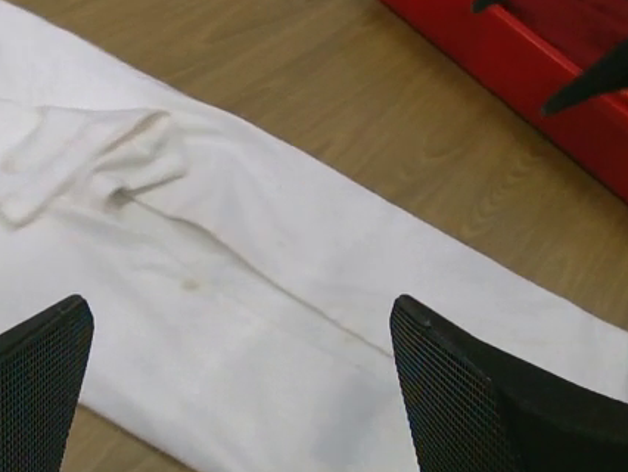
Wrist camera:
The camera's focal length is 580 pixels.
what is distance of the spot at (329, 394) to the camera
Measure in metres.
About 0.377 m
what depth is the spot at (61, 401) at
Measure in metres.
About 0.123 m
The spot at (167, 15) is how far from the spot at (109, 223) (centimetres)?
About 23.7 cm
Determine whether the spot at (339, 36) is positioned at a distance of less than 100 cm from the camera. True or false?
True
